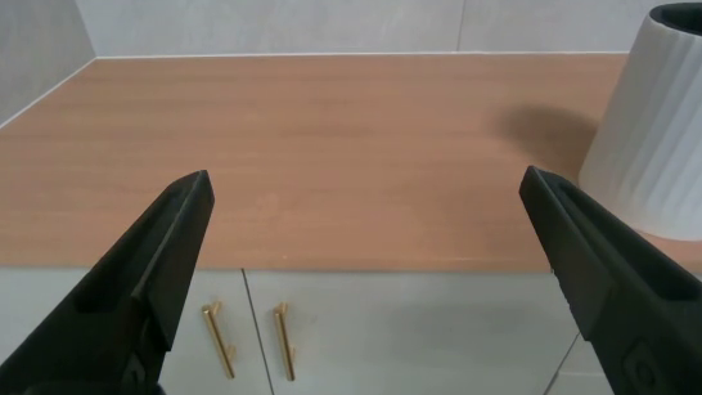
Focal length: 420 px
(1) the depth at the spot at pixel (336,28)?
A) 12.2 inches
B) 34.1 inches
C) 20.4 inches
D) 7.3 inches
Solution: B
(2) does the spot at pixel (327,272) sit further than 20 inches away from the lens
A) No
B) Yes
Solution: A
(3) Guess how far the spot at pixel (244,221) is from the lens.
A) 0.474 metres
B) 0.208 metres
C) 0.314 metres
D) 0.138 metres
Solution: A
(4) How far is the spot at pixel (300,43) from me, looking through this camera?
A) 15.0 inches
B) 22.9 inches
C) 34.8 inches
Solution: C
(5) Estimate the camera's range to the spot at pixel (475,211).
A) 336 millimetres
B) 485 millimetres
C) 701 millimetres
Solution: B
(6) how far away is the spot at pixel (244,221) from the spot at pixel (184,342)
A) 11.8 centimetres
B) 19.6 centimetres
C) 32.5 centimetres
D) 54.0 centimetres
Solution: B
